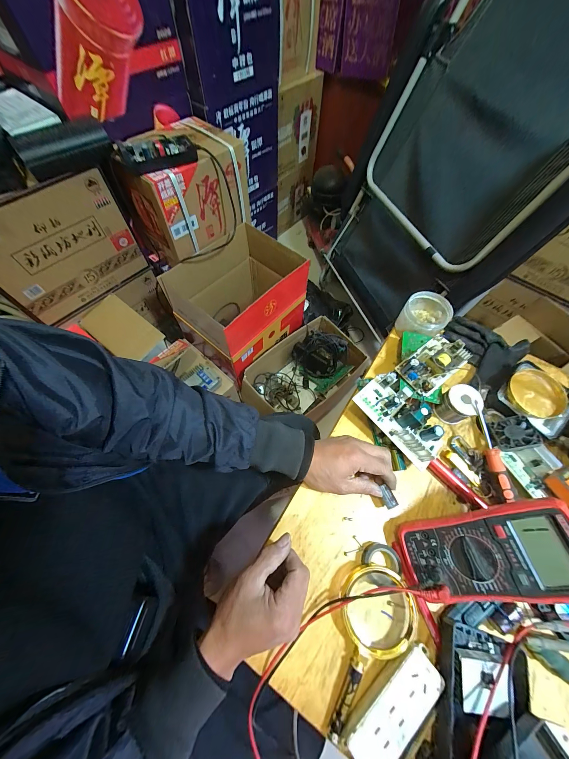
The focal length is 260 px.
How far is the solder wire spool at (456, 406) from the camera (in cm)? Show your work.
Edges: (435, 408), (483, 407)
Actual size ≈ 8.3 cm
Size in pixels = √((483 - 435)² + (408 - 407)²) = 48 px
Depth = focal length · actual size / size in pixels = 260 · 8.3 / 48 = 45.0 cm
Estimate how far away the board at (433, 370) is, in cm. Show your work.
Edges: (407, 386), (462, 342)
Actual size ≈ 12.2 cm
Size in pixels = √((462 - 407)² + (386 - 342)²) = 70 px
Depth = focal length · actual size / size in pixels = 260 · 12.2 / 70 = 45.3 cm
